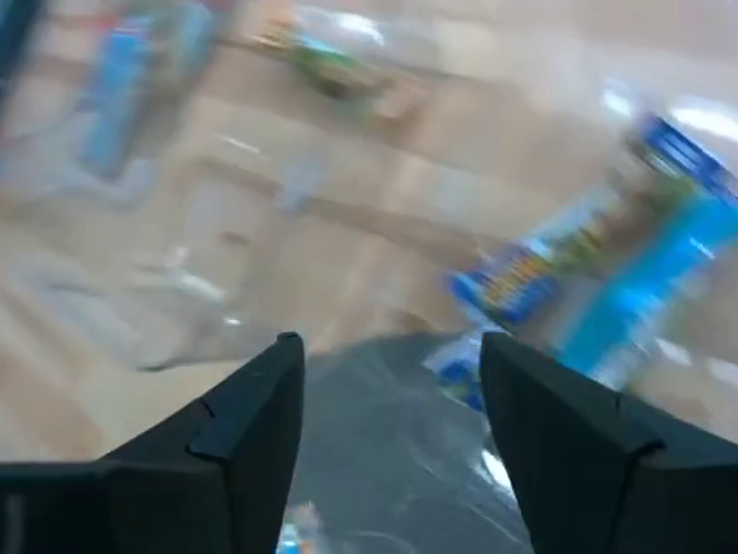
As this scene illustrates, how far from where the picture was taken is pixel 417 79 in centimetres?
31.5

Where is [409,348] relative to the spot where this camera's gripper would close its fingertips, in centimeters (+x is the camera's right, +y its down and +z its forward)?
(1.5, 2.2, 17.6)

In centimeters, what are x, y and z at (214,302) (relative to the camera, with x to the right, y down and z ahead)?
(-10.9, 1.8, 35.0)

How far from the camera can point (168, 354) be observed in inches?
14.04

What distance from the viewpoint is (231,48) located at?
393 millimetres

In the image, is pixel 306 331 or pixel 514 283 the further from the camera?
pixel 306 331

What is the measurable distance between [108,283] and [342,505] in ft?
0.845

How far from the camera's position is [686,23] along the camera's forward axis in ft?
0.856

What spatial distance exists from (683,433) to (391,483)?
0.749 ft

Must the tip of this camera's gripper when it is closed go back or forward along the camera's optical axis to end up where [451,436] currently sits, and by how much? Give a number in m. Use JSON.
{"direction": "forward", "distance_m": 0.157}

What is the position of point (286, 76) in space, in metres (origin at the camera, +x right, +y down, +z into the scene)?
(-0.060, -0.147, 0.364)

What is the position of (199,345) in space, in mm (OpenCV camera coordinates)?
(-119, 48, 347)

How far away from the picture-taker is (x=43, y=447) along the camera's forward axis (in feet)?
1.276

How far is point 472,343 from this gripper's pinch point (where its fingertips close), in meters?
0.168

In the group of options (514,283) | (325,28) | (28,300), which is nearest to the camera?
(514,283)

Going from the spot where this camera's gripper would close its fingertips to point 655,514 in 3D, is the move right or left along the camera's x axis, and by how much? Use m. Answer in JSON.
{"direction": "right", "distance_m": 0.026}

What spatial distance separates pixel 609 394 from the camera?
0.080m

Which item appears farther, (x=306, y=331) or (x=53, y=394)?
(x=53, y=394)

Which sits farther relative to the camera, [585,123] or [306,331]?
[306,331]

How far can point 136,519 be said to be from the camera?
3.8cm

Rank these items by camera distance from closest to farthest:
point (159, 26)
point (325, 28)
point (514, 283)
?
point (514, 283) → point (325, 28) → point (159, 26)

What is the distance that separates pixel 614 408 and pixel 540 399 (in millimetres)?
13

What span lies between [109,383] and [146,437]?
1.180 feet

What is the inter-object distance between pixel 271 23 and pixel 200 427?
0.344 meters

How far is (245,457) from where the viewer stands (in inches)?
2.49

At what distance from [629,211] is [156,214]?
329 mm

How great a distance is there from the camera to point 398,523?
268 mm
